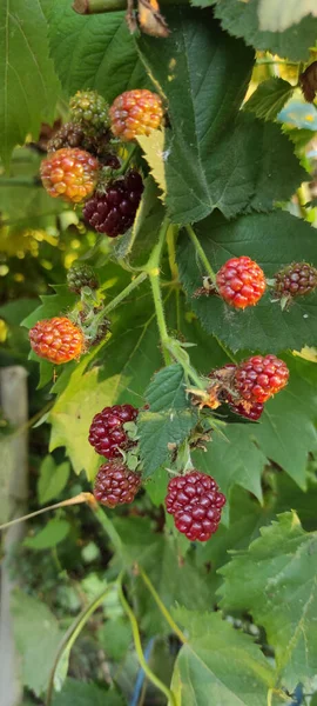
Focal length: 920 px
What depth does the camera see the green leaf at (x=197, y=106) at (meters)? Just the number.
0.259

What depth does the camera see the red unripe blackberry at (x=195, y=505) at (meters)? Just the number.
0.242

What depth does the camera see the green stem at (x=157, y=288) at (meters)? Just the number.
0.266

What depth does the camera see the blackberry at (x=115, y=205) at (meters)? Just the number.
0.257

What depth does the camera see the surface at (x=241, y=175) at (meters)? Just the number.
0.270

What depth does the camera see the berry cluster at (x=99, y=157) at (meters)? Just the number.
0.252

